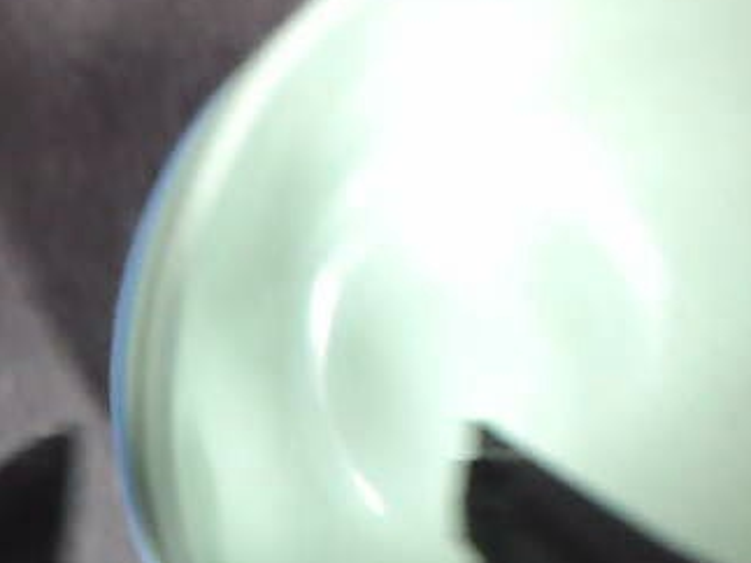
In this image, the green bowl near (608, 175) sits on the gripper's right.
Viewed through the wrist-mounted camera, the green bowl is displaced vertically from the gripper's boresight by 0.8 cm up.
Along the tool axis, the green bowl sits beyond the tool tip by 9.8 cm.
